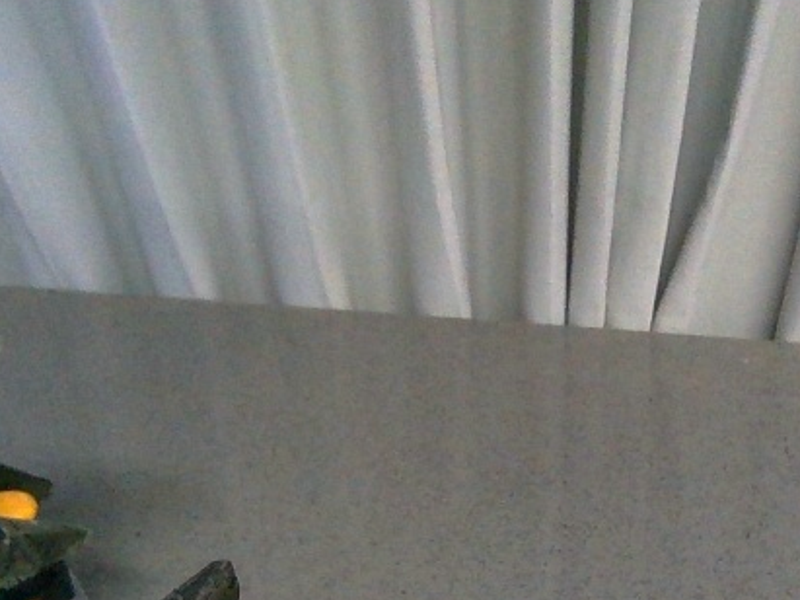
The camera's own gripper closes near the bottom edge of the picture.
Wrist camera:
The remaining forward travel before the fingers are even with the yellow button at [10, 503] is 0.199m.
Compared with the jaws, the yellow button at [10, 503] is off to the left.
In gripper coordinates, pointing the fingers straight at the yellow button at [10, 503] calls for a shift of 0.225m to the left and 0.136m down.
